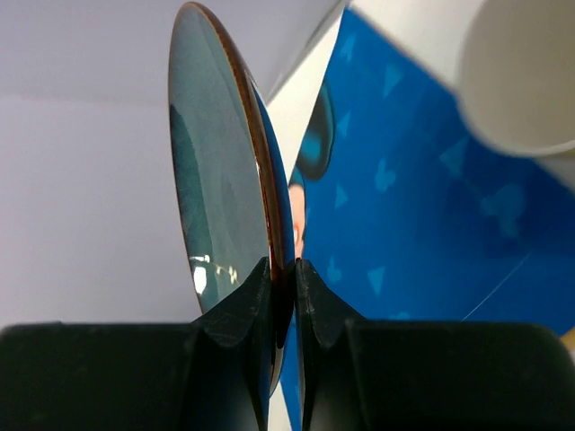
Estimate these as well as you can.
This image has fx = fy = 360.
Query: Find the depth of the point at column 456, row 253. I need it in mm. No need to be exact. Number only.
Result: 279
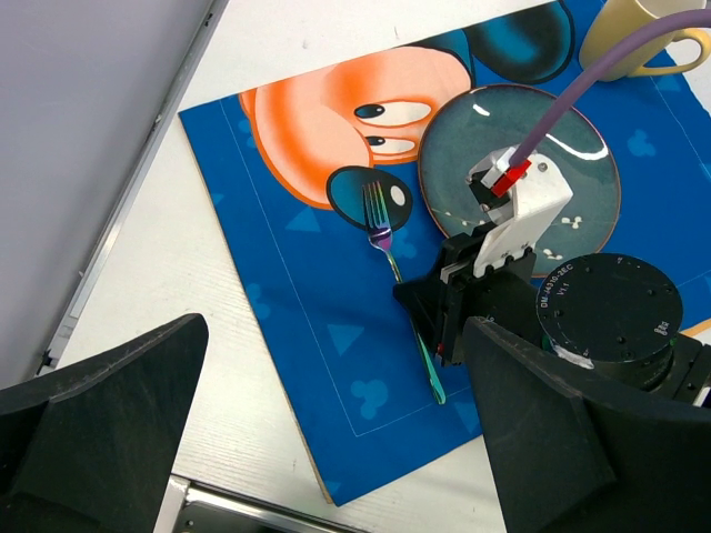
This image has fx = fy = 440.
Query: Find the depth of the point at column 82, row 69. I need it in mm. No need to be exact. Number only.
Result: 359
